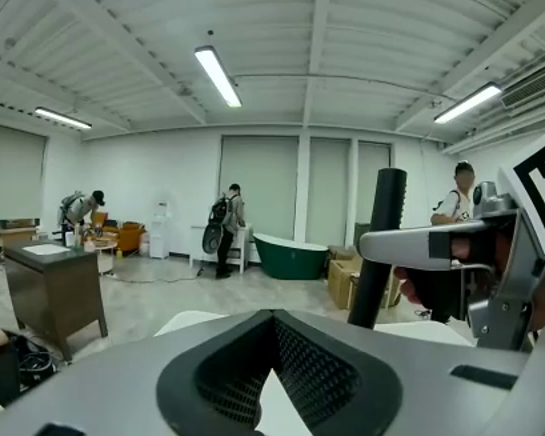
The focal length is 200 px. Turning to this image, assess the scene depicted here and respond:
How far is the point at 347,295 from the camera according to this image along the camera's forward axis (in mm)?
2282

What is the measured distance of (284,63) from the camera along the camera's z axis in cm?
207.4

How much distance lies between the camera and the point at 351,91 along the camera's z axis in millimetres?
2544

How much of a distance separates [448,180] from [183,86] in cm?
521.0

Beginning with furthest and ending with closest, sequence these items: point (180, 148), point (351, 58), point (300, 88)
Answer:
point (180, 148) > point (300, 88) > point (351, 58)

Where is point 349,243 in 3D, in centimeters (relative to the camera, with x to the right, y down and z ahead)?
(147.7, 49.1, 370.7)

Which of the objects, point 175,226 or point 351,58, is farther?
point 175,226

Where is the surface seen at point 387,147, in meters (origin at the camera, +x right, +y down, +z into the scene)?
(2.309, -1.407, 3.598)

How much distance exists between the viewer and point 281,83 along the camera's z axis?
2.51 m

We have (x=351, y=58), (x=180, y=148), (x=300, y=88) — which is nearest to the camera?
(x=351, y=58)

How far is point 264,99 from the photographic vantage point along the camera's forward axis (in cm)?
298.2

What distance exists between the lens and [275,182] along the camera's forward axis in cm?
378.9

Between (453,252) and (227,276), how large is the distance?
331.9 cm

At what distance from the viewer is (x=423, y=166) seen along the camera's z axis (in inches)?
134.08

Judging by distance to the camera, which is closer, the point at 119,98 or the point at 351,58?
the point at 351,58

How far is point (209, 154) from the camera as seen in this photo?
148.99 inches

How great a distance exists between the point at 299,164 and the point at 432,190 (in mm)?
2755

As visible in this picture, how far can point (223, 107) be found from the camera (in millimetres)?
3285

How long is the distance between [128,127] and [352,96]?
4.48 m

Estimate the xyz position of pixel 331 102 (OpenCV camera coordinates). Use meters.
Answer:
(0.962, -1.886, 2.925)

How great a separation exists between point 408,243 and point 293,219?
3.68 meters

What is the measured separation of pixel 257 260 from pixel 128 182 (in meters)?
3.35
